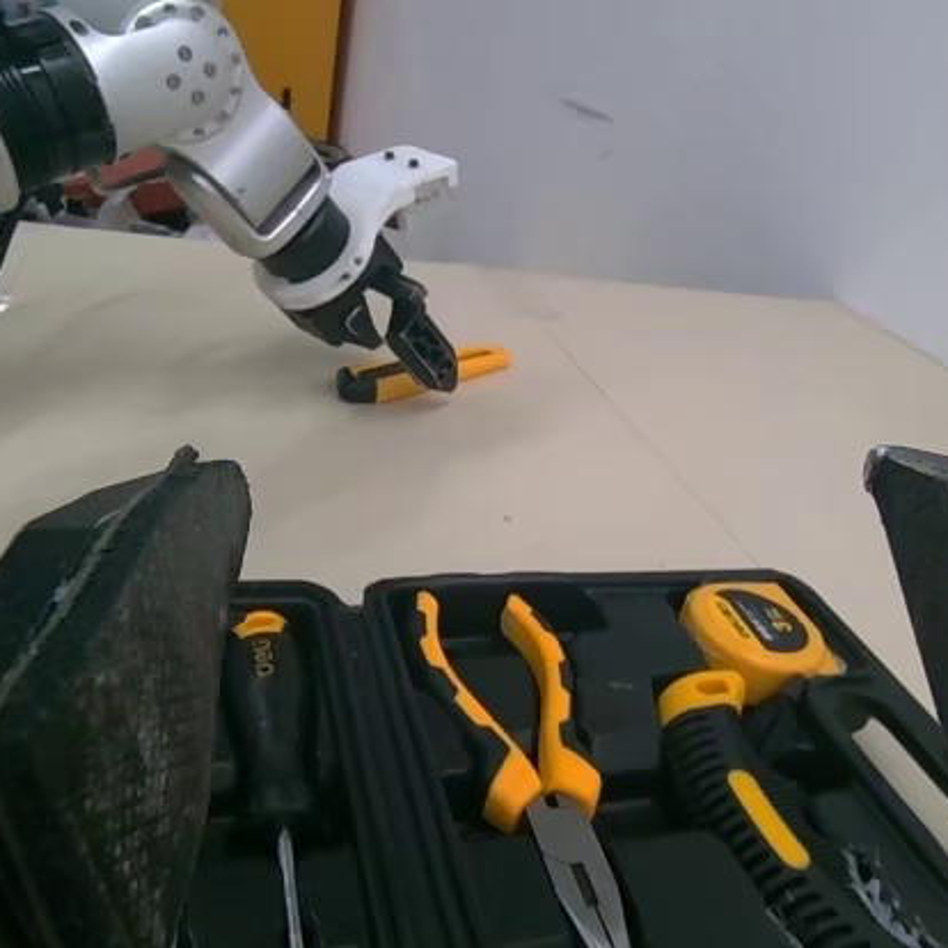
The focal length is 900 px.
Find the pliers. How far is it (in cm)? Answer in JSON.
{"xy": [557, 793], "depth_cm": 25.0}
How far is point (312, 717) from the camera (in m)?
0.264
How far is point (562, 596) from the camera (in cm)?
33.8
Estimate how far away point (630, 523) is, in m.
0.445
